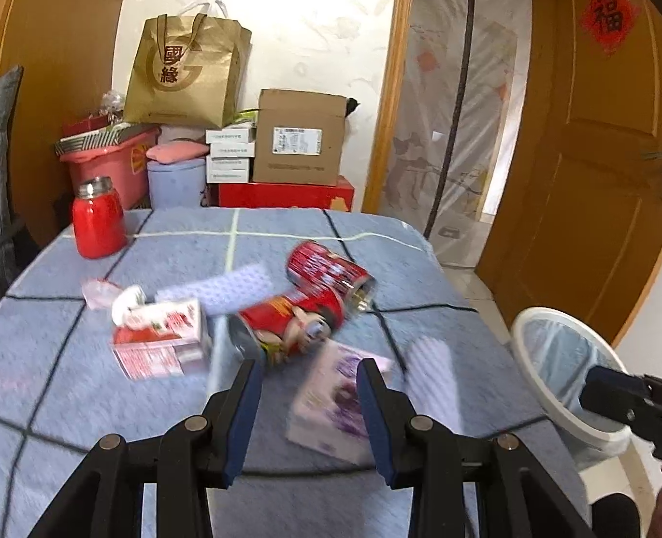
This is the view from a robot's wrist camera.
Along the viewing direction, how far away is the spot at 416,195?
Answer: 136.6 centimeters
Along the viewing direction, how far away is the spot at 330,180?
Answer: 84.1 centimeters
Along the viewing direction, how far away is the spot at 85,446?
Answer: 12.1 centimeters
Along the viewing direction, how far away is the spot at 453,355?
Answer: 26.1 centimeters
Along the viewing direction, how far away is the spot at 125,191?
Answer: 64.2 centimeters
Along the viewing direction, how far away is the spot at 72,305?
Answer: 22.7 centimeters
